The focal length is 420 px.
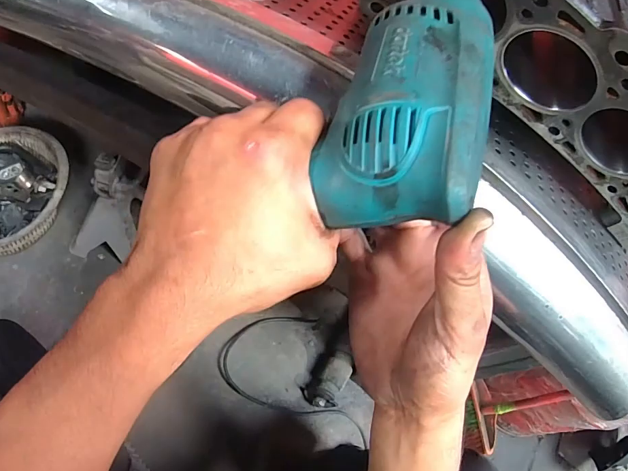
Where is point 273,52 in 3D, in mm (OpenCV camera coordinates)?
(-22, -130, 277)

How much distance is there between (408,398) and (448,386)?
2.5cm

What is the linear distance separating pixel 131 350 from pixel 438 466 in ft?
0.667

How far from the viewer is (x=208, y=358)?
76.1 centimetres

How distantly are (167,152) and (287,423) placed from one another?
71.4 cm

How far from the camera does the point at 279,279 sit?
18.3 cm

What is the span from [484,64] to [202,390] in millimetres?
717

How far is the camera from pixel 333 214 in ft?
0.603

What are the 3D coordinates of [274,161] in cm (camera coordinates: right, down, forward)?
(-1.5, -3.0, 16.8)

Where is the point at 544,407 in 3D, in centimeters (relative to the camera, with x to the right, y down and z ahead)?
(52.1, 33.8, 75.1)

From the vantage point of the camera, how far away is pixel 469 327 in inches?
7.09

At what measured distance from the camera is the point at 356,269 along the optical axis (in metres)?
0.249

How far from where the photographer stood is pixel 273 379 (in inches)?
31.28

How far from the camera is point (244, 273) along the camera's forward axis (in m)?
0.174

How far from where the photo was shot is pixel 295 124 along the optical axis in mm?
182

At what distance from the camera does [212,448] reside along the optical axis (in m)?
0.681

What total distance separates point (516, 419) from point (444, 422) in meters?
0.843

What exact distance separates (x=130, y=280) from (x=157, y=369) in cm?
4.2
